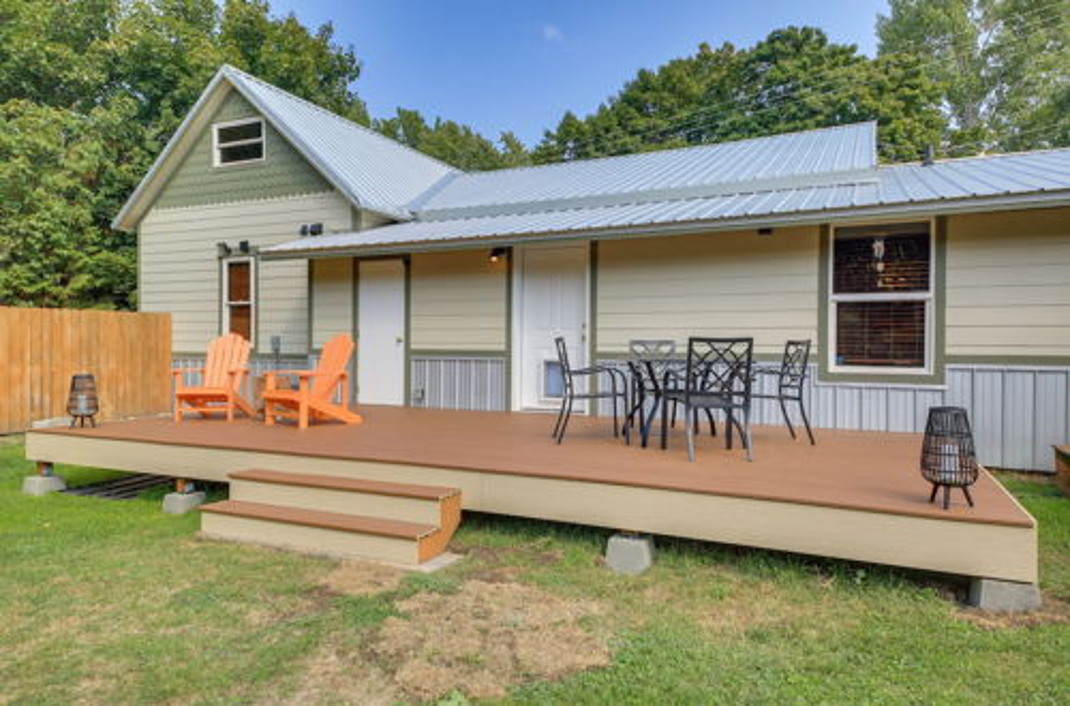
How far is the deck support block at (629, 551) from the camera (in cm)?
335.7
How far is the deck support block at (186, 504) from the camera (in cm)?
475.4
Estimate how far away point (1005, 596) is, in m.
2.740
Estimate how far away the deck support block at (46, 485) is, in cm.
541.4
